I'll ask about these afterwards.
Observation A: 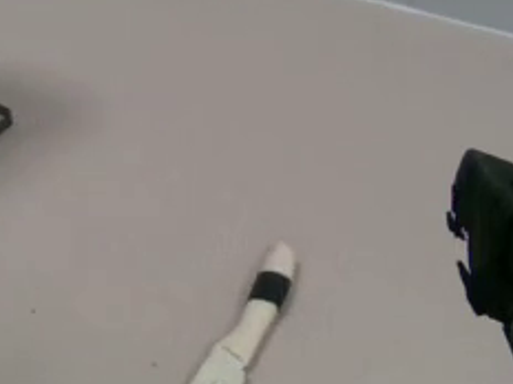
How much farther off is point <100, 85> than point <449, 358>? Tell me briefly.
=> Estimated 0.176 m.
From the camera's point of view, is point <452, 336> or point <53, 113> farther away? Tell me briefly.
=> Farther: point <53, 113>
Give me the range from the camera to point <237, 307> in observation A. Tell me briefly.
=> Point <237, 307> in observation A sits about 0.480 m away.
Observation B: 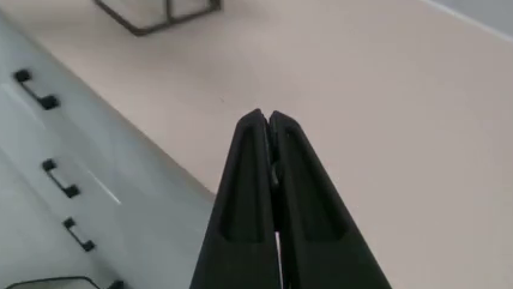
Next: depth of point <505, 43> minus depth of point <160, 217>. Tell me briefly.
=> About 0.122 m.
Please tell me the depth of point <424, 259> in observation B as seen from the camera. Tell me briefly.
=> 0.333 m, roughly.
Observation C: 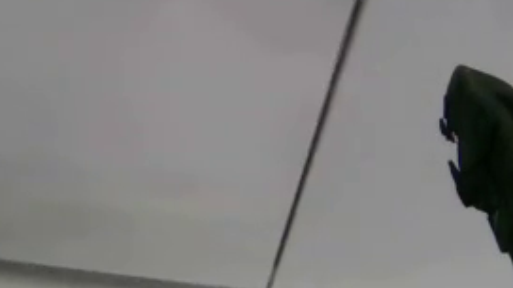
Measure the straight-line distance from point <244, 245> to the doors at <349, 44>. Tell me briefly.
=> Somewhere around 0.244 m.
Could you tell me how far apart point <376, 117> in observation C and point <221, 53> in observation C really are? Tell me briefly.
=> Roughly 0.108 m in a straight line.
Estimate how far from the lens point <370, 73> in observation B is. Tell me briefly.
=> About 0.492 m.
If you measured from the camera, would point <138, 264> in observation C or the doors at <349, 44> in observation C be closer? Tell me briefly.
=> It looks like the doors at <349, 44> in observation C is nearer.
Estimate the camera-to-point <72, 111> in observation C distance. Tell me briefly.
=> The camera is 0.387 m from point <72, 111> in observation C.
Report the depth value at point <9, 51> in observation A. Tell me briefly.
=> It's roughly 0.674 m from the lens.
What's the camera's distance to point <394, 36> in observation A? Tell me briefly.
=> That's 0.731 m.
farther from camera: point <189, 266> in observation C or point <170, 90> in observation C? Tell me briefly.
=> That would be point <189, 266> in observation C.
